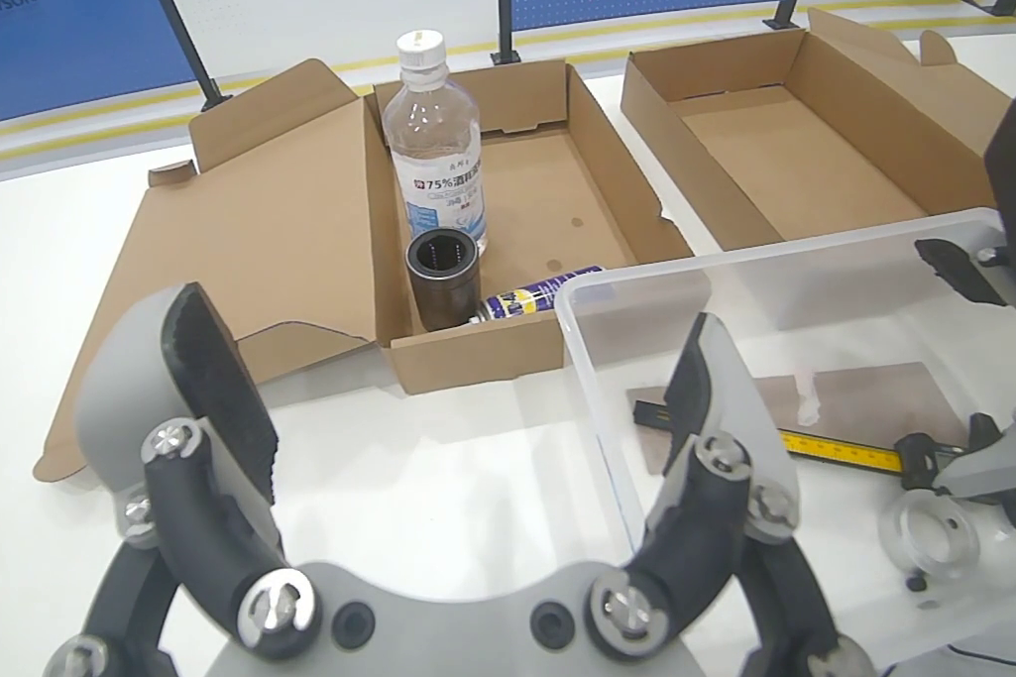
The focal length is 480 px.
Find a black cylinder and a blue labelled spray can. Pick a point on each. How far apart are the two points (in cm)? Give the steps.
Black cylinder: pixel (443, 281), depth ≈ 31.7 cm
Blue labelled spray can: pixel (531, 296), depth ≈ 33.1 cm
Gap across the image ≈ 6.2 cm
Depth gap = 33.1 - 31.7 = 1.4 cm
Total distance = sqrt(gap across the image^2 + depth gap^2) = sqrt(6.2^2 + 1.4^2) = 6.4 cm
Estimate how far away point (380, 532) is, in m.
0.29
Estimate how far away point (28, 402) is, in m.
0.37
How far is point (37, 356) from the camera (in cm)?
39.4
